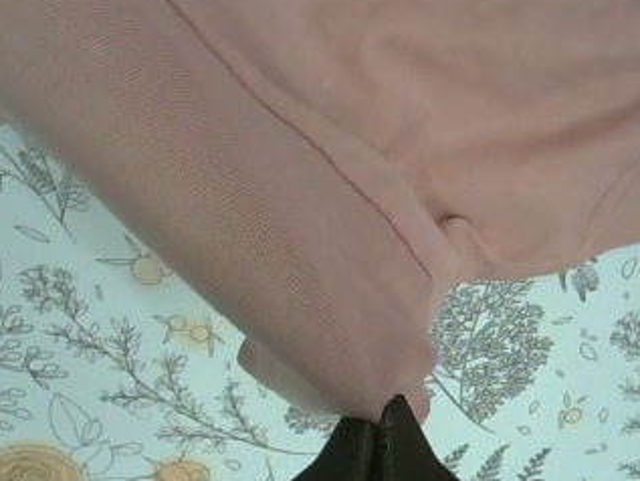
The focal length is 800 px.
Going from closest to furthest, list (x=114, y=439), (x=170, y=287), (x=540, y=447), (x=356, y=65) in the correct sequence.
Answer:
(x=356, y=65)
(x=170, y=287)
(x=114, y=439)
(x=540, y=447)

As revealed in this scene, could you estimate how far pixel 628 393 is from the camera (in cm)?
31.8

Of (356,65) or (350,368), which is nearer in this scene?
(350,368)

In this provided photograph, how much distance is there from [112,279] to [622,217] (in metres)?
0.18

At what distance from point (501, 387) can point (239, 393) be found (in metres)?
0.10

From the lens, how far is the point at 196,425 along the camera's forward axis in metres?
0.30

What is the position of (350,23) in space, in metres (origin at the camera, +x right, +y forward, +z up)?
(0.009, 0.235, 0.062)

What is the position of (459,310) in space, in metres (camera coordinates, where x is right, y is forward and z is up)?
(0.052, 0.291, -0.026)

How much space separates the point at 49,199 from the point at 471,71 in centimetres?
13.6

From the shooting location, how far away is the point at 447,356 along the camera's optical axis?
30.0 centimetres

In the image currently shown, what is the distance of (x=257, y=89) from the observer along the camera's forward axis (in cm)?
22.9

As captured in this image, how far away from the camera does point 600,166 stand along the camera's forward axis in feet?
0.86

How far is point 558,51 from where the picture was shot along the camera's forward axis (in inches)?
9.60

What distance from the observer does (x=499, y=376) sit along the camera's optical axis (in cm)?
30.7

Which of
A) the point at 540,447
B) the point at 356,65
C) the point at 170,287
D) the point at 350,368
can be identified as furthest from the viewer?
the point at 540,447

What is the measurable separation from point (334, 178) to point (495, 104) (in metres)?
0.06

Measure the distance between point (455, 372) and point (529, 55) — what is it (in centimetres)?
12.4

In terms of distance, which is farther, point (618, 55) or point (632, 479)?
point (632, 479)

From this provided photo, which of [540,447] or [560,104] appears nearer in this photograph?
[560,104]

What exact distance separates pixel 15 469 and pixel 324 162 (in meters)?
0.17

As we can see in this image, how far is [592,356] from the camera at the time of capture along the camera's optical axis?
308 mm

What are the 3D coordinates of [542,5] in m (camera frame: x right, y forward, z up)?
(0.067, 0.239, 0.070)

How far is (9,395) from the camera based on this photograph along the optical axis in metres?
0.29
